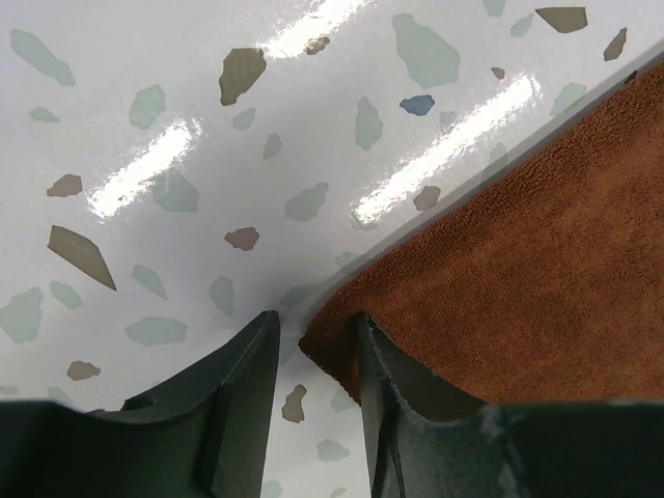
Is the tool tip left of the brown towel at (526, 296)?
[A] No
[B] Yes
B
